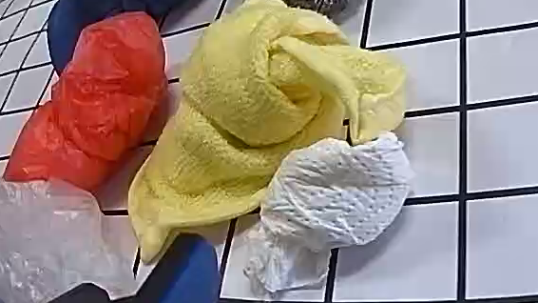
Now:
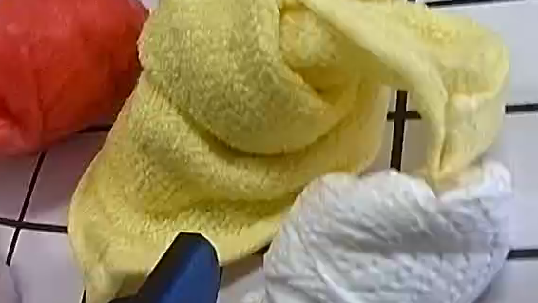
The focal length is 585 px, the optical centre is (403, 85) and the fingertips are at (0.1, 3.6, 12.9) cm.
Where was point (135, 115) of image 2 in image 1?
[178, 124]
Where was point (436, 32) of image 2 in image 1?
[364, 63]
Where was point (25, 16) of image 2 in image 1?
[101, 66]
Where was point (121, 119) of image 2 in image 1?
[165, 132]
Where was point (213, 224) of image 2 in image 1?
[229, 195]
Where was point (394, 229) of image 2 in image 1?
[329, 168]
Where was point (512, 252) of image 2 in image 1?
[415, 197]
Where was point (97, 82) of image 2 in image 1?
[150, 108]
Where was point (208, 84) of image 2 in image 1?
[226, 99]
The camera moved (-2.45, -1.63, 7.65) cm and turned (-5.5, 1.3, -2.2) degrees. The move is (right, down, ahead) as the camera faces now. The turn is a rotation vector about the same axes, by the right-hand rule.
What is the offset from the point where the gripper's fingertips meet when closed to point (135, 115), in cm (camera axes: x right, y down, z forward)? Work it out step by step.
Match in image 1: (178, 124)
Lens distortion: significant, but it mostly cancels in the depth
Corrected for the turn = (178, 124) rotated by (5.5, -1.3, 2.2) degrees = (163, 59)
Shift in y = 59 − 115 = -56 px
Pixels from centre = 59 − 85 = -26 px
Depth = (focal length × move down − pixels from centre × move ahead) / shift = (585 × (-1.63) − (-26) × 7.65) / (-56) = (-953.55 − (-198.9)) / (-56) = -754.65 / (-56) = 13.5 cm
Right of the camera ≈ -6.7 cm
Down from the camera ≈ 0.8 cm
From the fingertips = (right, down, depth) − fingertips = (-6.7, 0.8, 13.5) − (0.1, 3.6, 12.9) = (-6.8, -2.8, 0.6) cm
If I closed now, would that point be between the fingertips? no
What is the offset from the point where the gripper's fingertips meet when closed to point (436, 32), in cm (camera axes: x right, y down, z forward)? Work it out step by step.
Match in image 1: (364, 63)
Lens distortion: small
Corrected for the turn = (364, 63) rotated by (5.5, -1.3, 2.2) degrees = (352, 5)
Shift in x = 352 − 436 = -84 px
Pixels from centre = 352 − 403 = -51 px
Depth = (focal length × move right − pixels from centre × move ahead) / shift = (585 × (-2.45) − (-51) × 7.65) / (-84) = (-1433.25 − (-390.15)) / (-84) = -1043.1 / (-84) = 12.4 cm
Right of the camera = (x − centre x) × depth / focal length = (436 − 403) × 12.4 / 585 = 0.7 cm
Down from the camera = (y − centre y) × depth / focal length = (32 − 85) × 12.4 / 585 = -1.1 cm
From the fingertips = (right, down, depth) − fingertips = (0.7, -1.1, 12.4) − (0.1, 3.6, 12.9) = (0.6, -4.7, -0.5) cm
If I closed now, would that point be between the fingertips? no
